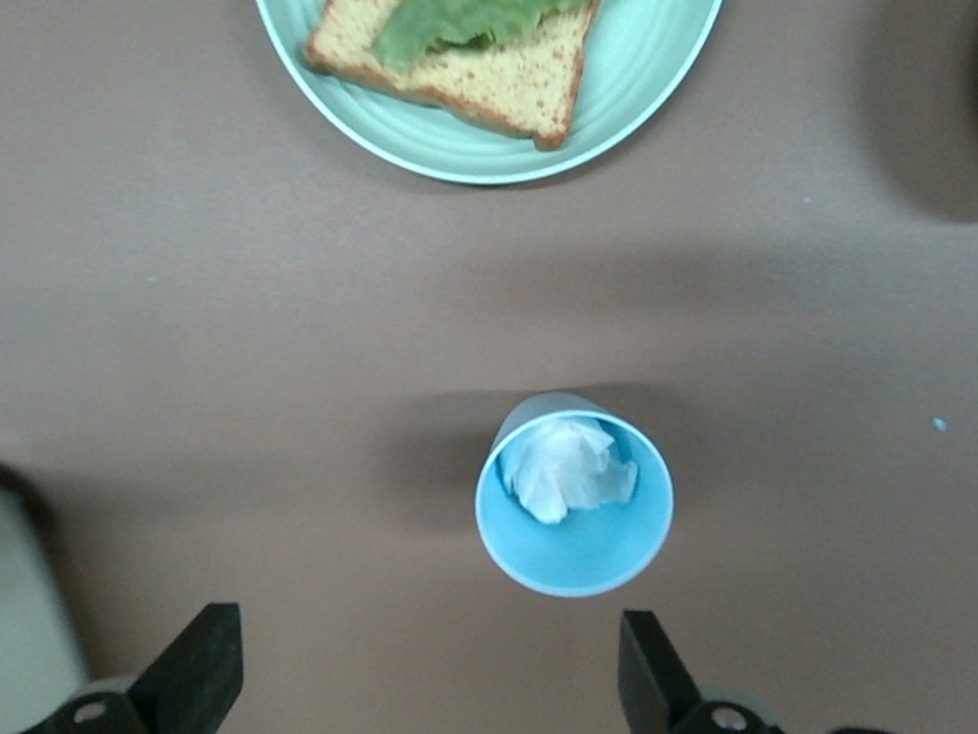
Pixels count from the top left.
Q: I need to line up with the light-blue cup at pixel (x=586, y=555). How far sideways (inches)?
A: 2.4 inches to the right
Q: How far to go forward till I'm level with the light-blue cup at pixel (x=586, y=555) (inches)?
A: Roughly 4.7 inches
